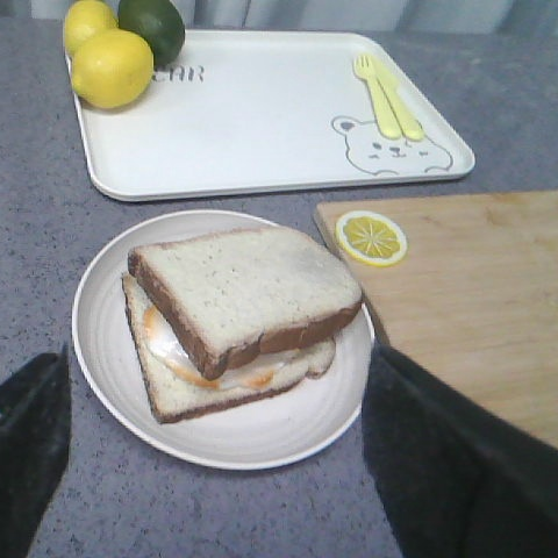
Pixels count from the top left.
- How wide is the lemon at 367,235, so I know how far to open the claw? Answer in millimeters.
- 61 millimeters
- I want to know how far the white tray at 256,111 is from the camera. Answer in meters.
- 0.60 meters
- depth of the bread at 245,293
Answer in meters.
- 0.35 meters
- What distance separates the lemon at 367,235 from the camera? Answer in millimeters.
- 465 millimeters
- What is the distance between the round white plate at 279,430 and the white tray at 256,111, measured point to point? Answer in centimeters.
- 36 centimeters
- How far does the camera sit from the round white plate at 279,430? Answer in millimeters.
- 350 millimeters
